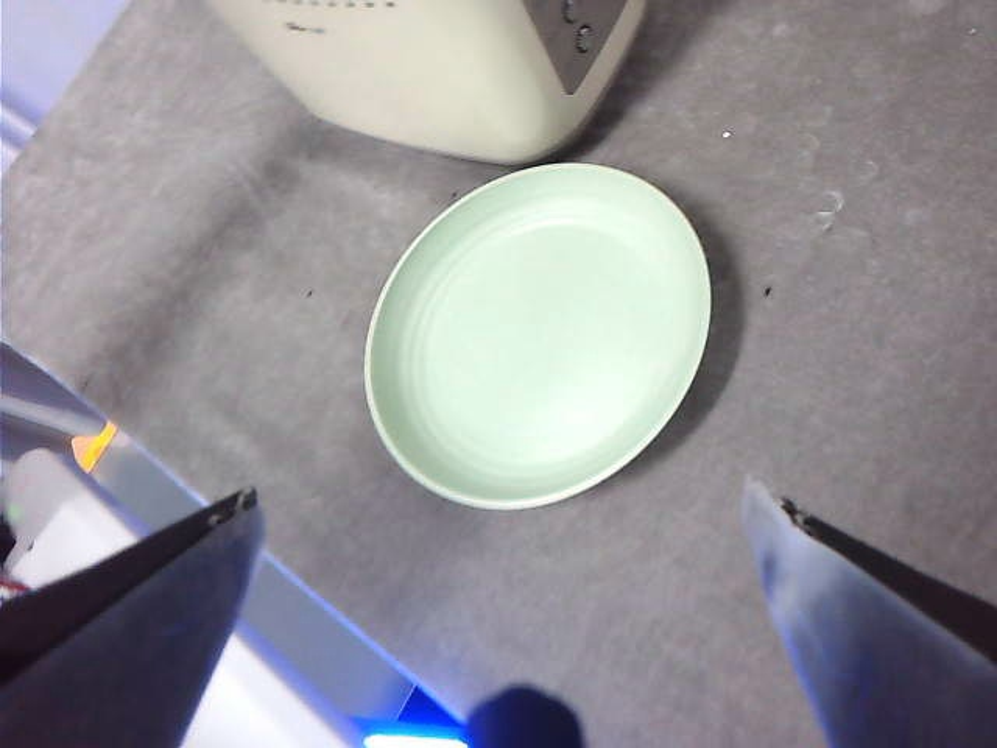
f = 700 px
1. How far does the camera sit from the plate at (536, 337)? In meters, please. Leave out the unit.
0.390
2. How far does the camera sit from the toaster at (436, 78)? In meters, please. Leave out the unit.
0.369
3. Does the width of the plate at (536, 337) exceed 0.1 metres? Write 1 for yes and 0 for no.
1
